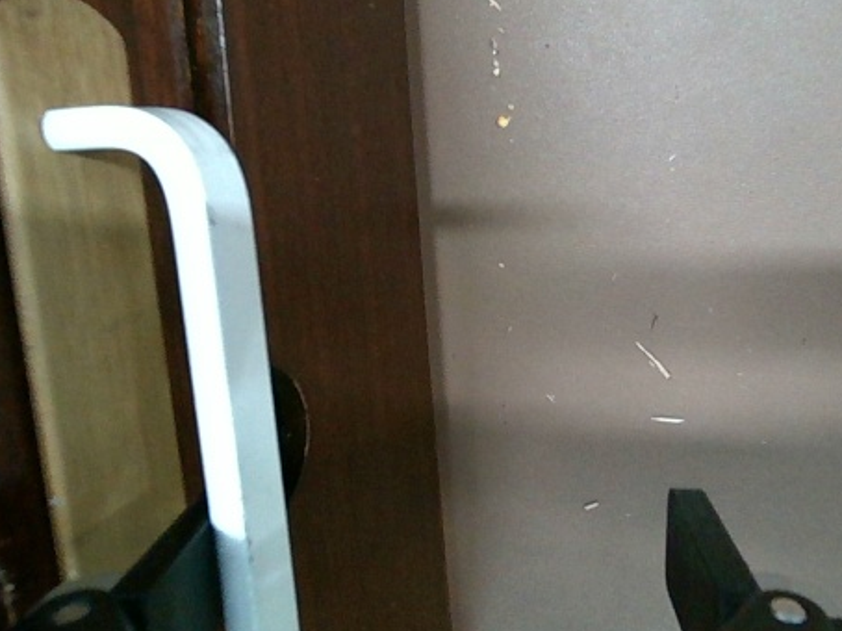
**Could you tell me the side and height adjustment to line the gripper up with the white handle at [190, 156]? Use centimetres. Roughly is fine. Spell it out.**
left: four centimetres, up: eight centimetres

